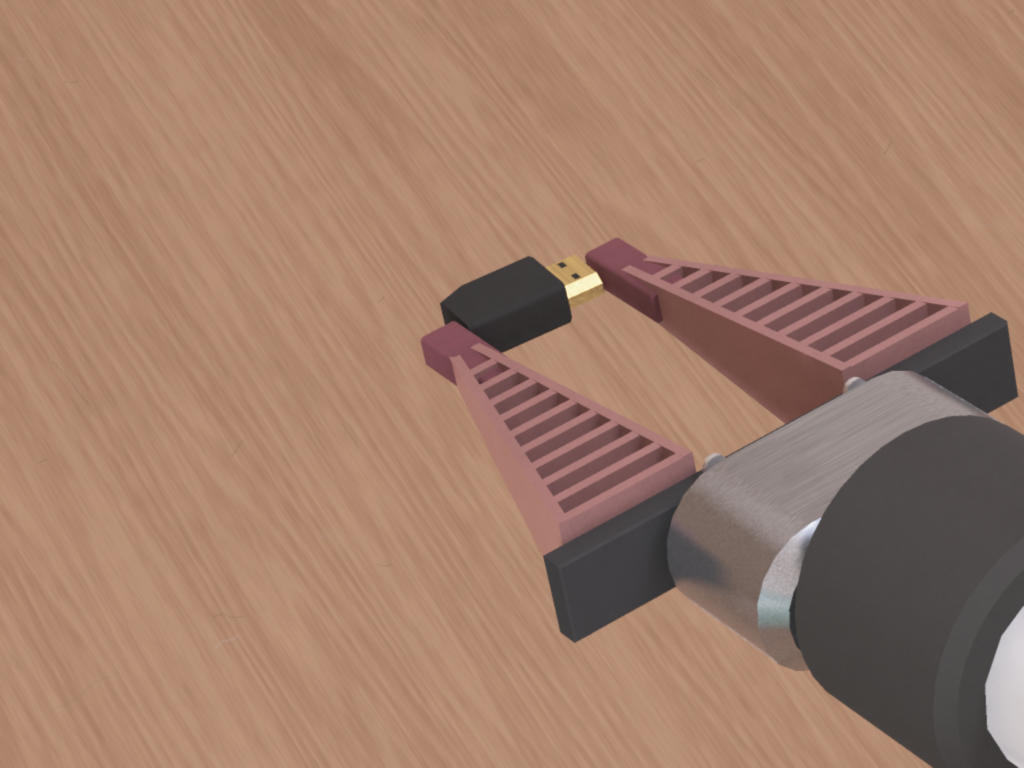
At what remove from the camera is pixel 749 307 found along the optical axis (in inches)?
33.53

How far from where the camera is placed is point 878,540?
751 millimetres

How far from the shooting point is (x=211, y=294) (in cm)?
134.4

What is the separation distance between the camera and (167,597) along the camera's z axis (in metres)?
1.27

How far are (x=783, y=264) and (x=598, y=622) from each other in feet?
1.79

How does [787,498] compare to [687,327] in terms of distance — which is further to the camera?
[687,327]

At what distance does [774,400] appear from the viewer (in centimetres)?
84.8

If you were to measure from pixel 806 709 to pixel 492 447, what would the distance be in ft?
1.30

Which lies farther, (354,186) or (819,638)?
(354,186)

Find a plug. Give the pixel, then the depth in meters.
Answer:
(522, 300), 0.878 meters

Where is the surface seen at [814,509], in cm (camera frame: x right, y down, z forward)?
(5.6, 2.3, 77.5)

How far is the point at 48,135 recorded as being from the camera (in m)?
1.39

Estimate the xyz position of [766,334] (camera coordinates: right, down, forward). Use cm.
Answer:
(5.1, -1.0, 83.9)

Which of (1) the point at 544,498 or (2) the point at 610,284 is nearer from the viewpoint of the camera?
(1) the point at 544,498

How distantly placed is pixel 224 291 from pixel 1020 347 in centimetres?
25.5

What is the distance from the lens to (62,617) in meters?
1.27

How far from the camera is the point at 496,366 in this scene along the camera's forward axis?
33.85 inches

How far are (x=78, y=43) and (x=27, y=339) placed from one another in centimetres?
13.0
